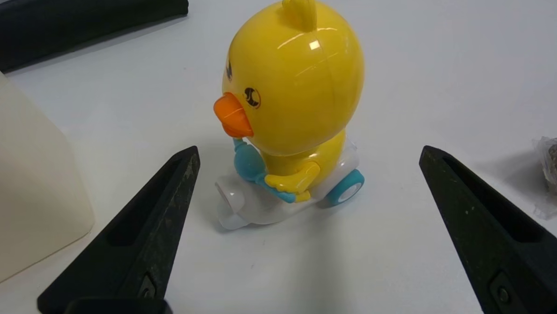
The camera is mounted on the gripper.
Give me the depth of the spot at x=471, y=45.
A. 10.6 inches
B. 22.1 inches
A
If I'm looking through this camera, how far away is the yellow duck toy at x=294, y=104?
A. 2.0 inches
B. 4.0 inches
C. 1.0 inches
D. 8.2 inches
B
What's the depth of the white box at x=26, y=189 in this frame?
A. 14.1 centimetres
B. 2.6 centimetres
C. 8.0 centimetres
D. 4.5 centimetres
A
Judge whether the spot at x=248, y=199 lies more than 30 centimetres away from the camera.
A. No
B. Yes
A
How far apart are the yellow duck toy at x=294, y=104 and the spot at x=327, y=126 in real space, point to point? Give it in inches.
0.6 inches
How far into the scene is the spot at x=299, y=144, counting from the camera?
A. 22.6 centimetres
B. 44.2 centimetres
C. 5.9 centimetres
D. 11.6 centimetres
D
